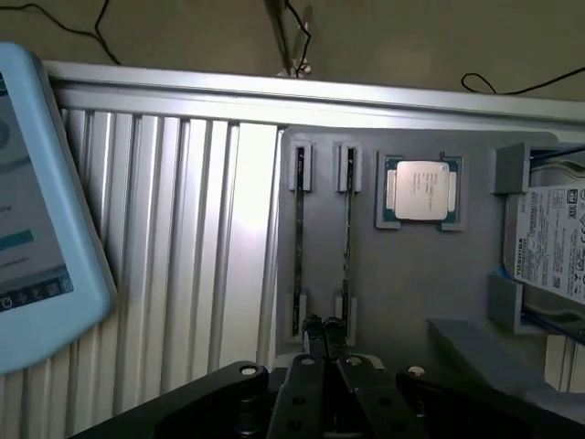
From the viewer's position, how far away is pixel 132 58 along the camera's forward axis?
116.0 cm

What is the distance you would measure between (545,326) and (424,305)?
0.249 feet

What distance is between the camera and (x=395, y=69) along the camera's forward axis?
112.5 cm

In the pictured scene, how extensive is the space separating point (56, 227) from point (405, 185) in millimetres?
252

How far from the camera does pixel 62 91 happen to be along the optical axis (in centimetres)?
29.1

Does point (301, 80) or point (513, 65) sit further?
point (513, 65)

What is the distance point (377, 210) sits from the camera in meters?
0.263

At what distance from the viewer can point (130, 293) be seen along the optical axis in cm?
29.6

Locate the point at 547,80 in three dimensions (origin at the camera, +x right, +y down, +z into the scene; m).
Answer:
(0.799, -0.445, 1.109)

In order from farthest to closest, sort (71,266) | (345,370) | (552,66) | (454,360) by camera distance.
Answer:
(552,66) > (71,266) > (454,360) > (345,370)

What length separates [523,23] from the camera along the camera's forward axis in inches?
43.18

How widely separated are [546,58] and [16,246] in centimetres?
140.0

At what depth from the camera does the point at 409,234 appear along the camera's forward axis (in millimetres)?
270

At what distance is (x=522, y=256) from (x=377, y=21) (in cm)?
110.5

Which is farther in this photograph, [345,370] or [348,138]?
[348,138]

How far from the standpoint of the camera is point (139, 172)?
0.958 ft

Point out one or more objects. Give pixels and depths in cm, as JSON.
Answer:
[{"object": "slatted worktop", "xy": [183, 237], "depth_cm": 29.4}, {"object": "hard drive", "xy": [552, 242], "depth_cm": 20.5}, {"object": "ram", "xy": [298, 239], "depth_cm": 27.1}, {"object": "twin stick", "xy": [347, 242], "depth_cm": 26.9}, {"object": "silver processor chip", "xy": [420, 190], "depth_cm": 25.6}]

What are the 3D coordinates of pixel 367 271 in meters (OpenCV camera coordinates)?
(0.058, 0.036, 0.273)
